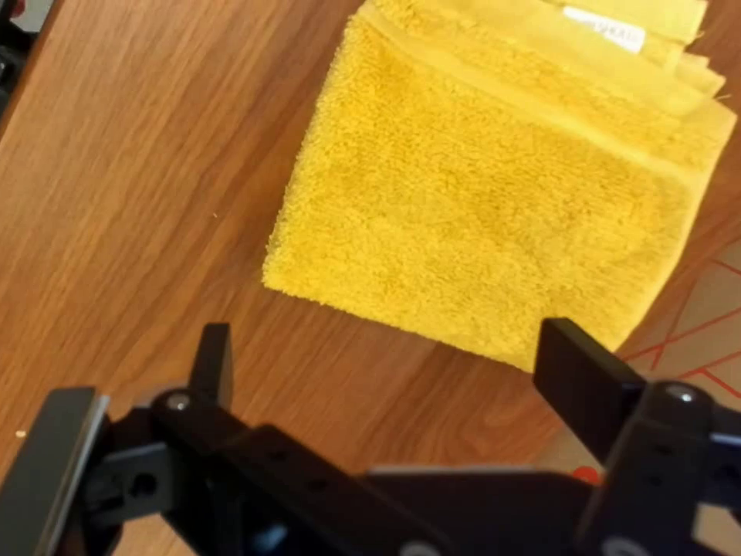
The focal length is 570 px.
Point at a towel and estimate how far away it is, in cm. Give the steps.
Location: (488, 184)
Edge pixels: (321, 91), (697, 212)
Apparent size = √((697 − 321)² + (212 − 91)²) = 395 px
Real size ≈ 19.4 cm
Depth = focal length × real size / apparent size = 570 × 19.4 / 395 = 28.0 cm
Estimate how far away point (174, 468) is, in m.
0.113
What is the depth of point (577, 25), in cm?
24.8
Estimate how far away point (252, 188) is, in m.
0.279
